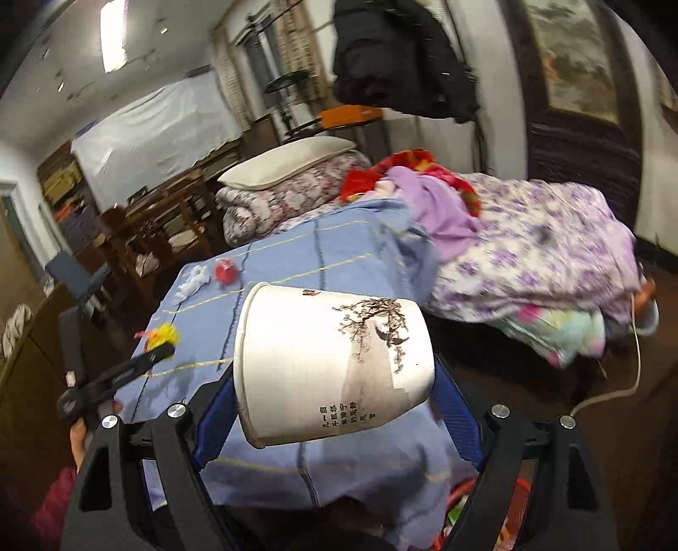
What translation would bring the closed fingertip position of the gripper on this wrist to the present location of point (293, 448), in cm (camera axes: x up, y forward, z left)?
(-10.8, 7.3, 4.4)

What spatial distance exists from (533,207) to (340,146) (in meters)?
1.038

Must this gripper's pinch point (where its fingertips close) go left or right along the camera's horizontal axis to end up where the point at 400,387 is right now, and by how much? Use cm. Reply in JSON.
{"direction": "right", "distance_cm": 2.4}

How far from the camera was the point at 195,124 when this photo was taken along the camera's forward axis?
7.671ft

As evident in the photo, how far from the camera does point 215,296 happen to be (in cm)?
44.9

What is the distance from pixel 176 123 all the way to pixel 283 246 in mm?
3097

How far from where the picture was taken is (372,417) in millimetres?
98

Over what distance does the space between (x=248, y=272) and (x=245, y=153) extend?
312.9 cm

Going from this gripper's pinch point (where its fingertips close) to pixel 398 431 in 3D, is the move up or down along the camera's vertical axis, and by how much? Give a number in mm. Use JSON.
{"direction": "down", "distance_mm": 84}

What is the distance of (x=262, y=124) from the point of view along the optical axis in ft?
7.695

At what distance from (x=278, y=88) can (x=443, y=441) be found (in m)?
2.131

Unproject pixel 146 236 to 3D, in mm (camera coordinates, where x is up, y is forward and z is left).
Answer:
(227, 894, 847)

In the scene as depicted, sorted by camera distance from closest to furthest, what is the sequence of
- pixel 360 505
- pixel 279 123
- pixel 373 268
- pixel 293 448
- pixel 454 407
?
1. pixel 454 407
2. pixel 360 505
3. pixel 293 448
4. pixel 373 268
5. pixel 279 123

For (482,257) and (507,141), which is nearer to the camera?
(482,257)

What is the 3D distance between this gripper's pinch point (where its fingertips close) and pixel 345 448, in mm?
120

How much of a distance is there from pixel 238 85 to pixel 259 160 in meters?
1.991

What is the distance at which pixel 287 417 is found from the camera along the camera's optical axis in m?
0.090

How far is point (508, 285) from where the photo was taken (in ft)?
1.523

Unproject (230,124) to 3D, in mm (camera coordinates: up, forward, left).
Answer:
(2068, 2609, 1388)

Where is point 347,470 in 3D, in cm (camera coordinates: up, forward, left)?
(-15.9, 18.8, -0.6)

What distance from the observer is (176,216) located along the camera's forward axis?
262.8 centimetres

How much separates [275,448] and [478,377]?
675mm

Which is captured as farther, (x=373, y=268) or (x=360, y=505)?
(x=373, y=268)

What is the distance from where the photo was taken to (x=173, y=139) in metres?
2.235

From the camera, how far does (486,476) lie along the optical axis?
1.81 inches

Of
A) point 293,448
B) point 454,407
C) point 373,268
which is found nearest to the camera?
point 454,407

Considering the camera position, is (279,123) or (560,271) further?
(279,123)
